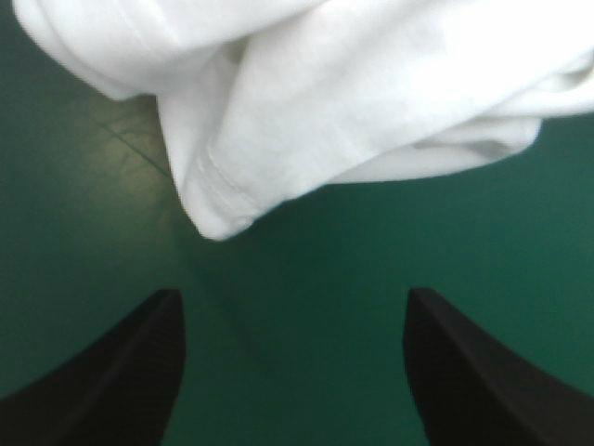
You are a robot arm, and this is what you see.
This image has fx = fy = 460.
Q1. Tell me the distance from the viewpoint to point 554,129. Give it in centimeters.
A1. Approximately 14.1 centimeters

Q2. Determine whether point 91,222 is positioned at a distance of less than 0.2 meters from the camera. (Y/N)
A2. Y

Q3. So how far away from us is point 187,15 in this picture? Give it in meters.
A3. Approximately 0.091 meters

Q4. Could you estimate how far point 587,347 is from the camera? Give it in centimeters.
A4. Approximately 17.5 centimeters

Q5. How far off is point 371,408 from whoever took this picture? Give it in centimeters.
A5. Approximately 18.8 centimeters

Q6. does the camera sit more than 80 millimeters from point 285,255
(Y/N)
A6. Y

